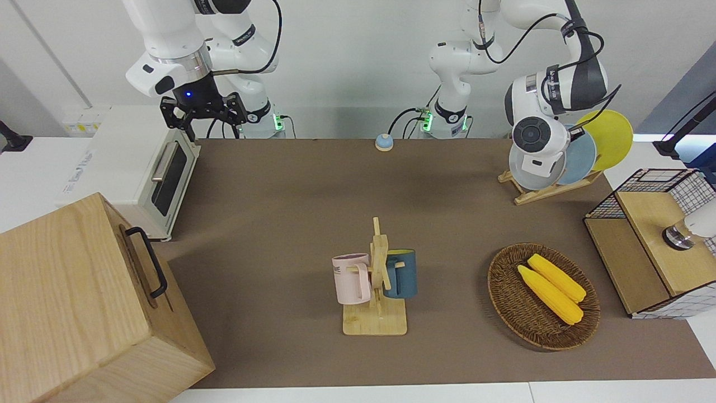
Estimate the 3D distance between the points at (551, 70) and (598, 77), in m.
0.085
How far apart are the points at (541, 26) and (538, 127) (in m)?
0.259
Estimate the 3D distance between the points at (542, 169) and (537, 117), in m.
0.185
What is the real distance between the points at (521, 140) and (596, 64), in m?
0.185
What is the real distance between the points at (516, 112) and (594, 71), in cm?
14.7
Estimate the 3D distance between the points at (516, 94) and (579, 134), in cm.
26.7
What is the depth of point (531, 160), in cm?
82.5
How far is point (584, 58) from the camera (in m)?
0.656
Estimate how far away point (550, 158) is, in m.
0.794
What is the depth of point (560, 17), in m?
0.700
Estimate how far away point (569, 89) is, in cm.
66.5
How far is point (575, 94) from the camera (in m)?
0.663
